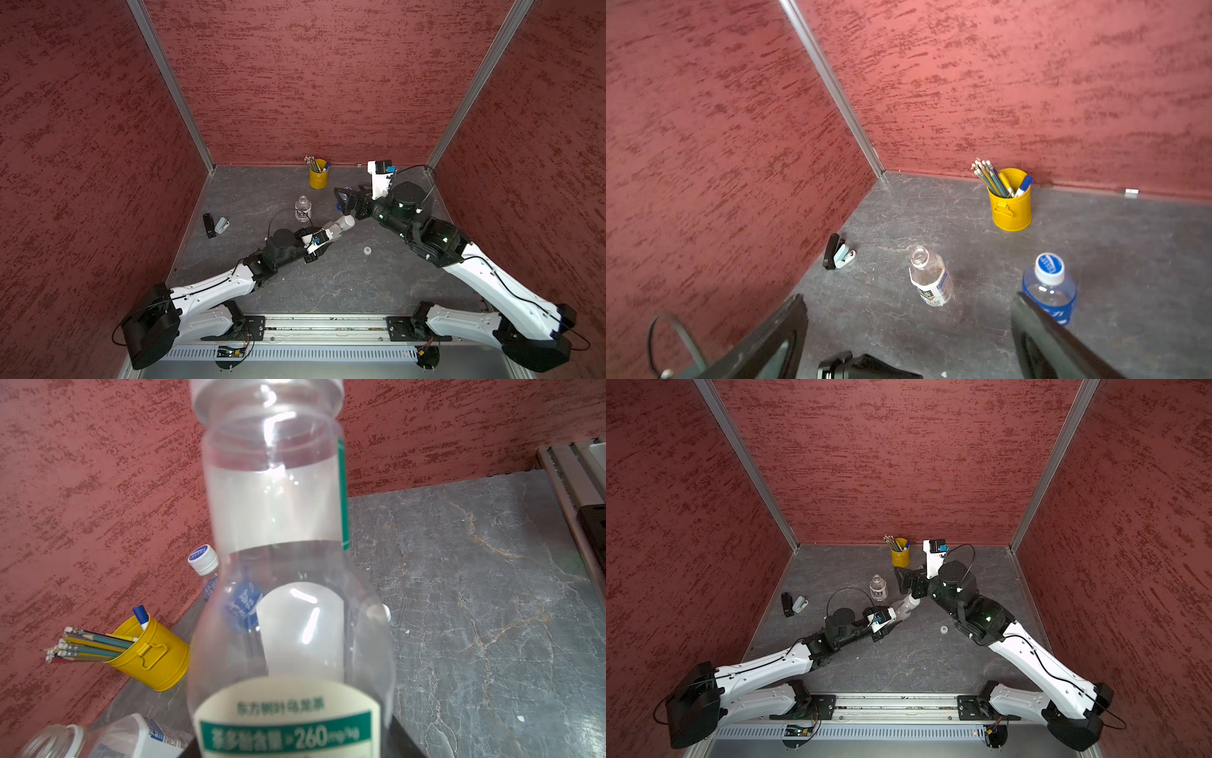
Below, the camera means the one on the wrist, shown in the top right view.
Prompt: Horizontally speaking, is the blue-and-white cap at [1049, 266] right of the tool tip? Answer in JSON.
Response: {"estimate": true}

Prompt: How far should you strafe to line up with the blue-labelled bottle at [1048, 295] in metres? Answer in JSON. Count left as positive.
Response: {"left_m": -0.184}

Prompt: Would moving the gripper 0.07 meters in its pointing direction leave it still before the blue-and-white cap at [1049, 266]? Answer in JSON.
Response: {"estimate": true}

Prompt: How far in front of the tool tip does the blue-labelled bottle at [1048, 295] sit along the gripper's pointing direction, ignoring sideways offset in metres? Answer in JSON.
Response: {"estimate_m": 0.125}

